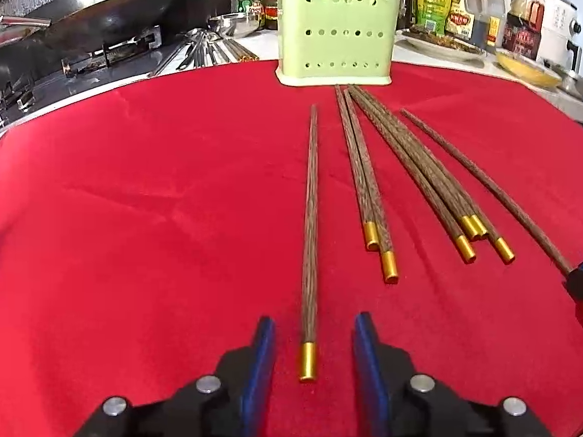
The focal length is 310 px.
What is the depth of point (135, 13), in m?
0.39
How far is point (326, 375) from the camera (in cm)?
12.3
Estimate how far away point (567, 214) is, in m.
0.20
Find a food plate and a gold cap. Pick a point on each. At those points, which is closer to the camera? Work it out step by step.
Food plate: pixel (456, 51), depth ≈ 49.2 cm
Gold cap: pixel (388, 259), depth ≈ 15.5 cm
Compare the depths: 15.5 < 49.2
Closer to the camera: gold cap
